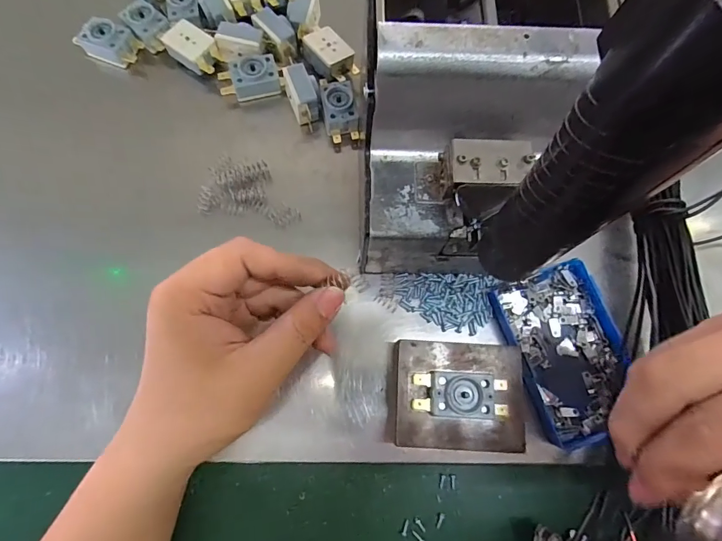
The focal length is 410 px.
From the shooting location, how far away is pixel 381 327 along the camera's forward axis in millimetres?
291

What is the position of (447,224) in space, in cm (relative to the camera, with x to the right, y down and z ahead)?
(4.9, -2.6, 23.2)

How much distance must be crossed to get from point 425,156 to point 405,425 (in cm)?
16.3

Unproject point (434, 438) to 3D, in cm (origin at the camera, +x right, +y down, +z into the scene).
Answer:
(4.5, 10.2, 25.2)

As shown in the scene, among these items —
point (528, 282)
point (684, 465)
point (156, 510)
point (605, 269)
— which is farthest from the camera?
point (605, 269)

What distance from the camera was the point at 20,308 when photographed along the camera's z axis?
103.5 centimetres

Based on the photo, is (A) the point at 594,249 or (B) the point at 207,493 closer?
(B) the point at 207,493

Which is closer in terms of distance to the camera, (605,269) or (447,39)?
(447,39)

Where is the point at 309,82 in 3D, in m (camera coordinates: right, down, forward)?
(-0.040, -0.147, 0.324)

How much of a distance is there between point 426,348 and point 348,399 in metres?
0.064

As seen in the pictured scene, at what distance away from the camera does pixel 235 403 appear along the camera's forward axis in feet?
0.643

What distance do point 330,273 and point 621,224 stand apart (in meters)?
0.246

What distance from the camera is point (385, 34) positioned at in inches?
7.38

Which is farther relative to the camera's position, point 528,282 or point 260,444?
point 528,282

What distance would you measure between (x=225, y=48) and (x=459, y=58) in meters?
0.242

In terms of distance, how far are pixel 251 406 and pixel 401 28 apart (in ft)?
0.621

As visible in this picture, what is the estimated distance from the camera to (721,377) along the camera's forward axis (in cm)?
15.2

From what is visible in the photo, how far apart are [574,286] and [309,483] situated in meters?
0.232

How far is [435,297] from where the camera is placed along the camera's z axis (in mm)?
300

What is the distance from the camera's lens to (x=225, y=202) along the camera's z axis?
311mm

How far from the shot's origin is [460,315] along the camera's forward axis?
297 millimetres

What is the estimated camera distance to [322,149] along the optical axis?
1.123 ft

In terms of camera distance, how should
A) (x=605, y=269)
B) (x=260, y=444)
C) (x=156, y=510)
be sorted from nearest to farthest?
(x=156, y=510) < (x=260, y=444) < (x=605, y=269)
